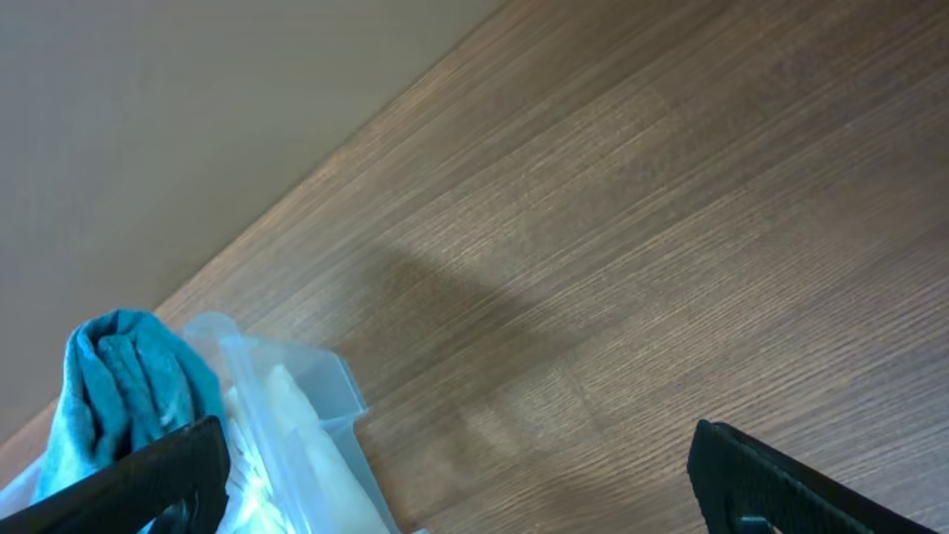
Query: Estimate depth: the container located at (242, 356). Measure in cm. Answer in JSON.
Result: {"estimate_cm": 30.2}
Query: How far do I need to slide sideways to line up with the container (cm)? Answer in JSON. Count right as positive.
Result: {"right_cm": -14.5}
